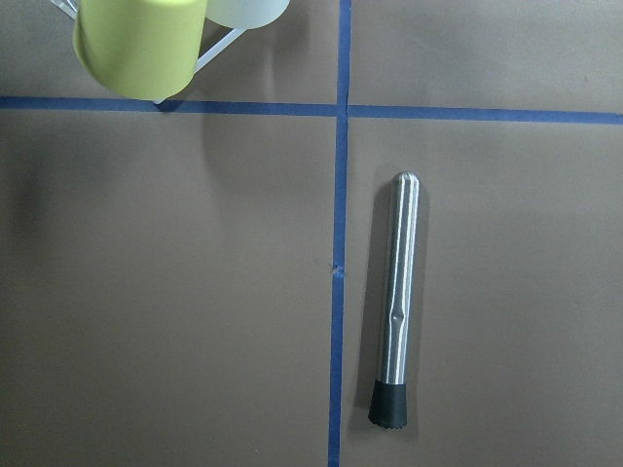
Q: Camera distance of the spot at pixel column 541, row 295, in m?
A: I'd say 0.389 m.
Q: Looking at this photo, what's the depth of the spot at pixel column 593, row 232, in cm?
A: Roughly 38.7 cm.
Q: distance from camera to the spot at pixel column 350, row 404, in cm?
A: The depth is 39.0 cm.
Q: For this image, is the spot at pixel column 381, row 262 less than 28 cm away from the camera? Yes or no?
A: No.
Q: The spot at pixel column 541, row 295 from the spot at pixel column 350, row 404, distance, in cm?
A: It's about 18.9 cm.
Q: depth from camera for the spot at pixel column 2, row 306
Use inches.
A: Around 14.9 in.
